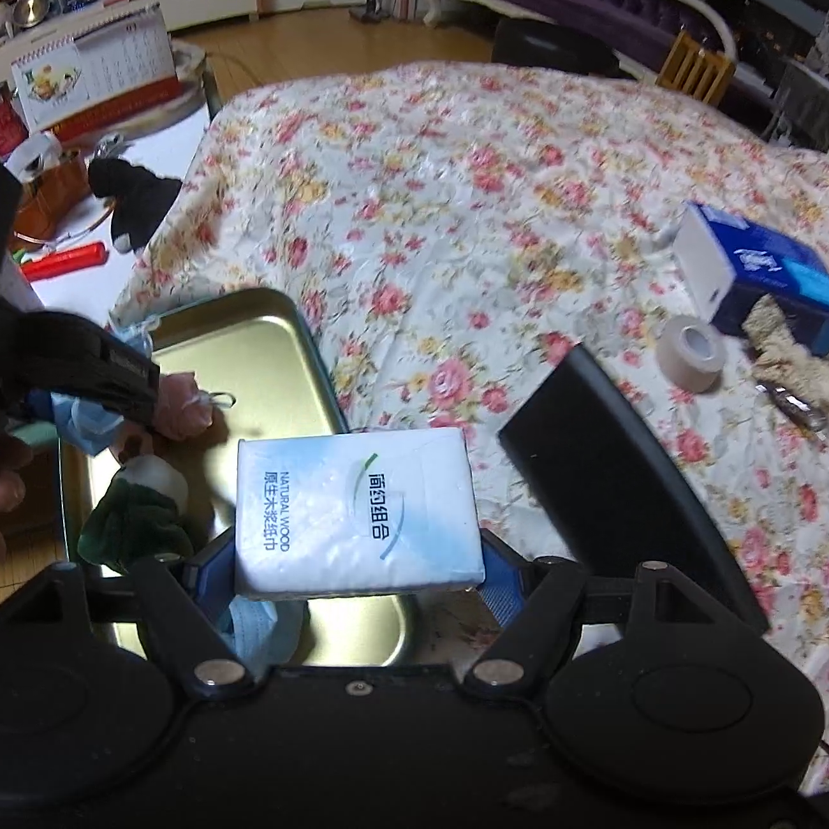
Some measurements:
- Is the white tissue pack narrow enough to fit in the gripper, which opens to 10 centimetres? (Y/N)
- Y
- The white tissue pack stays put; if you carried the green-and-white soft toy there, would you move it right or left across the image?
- right
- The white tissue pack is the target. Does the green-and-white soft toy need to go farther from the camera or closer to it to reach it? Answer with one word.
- closer
